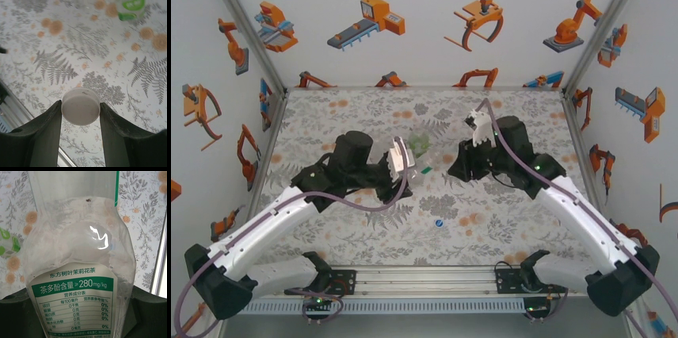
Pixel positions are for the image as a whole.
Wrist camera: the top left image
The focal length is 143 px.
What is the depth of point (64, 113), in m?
0.14
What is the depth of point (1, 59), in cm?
50.2
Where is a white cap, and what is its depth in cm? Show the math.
Position in the image: (80, 109)
Opposite edges: (80, 87), (80, 125)
Span in the image = 125 - 87 = 38 px
Actual span: about 4.0 cm
Distance from the camera = focal length * actual span / span in the image = 143 * 4.0 / 38 = 15.1 cm
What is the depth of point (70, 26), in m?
0.41
